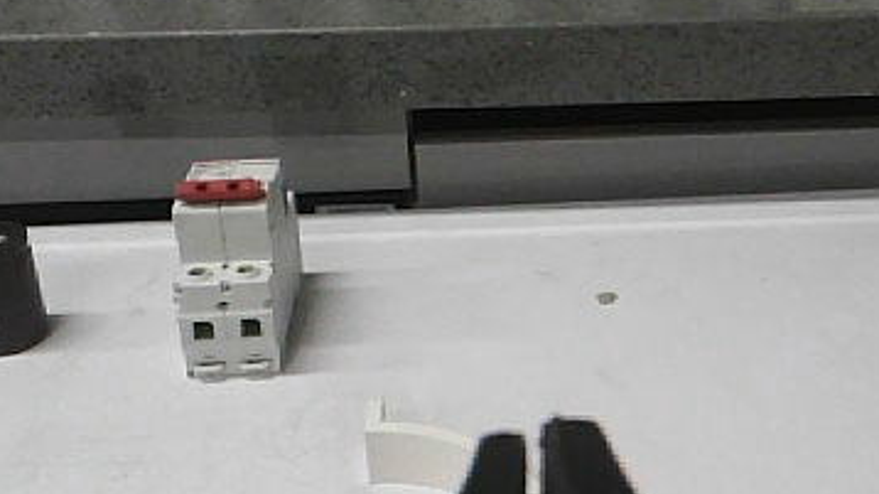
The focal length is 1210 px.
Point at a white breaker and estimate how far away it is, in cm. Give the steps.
Pixel: (236, 229)
Edge pixels: (234, 160), (241, 374)
Size in pixels = √((241 - 234)² + (374 - 160)²) = 214 px
Physical size ≈ 8.3 cm
Distance from the camera = focal length × physical size / size in pixels = 1210 × 8.3 / 214 = 46.9 cm
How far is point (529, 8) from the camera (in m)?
0.56
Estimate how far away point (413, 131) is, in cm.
58.4
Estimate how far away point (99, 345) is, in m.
0.49
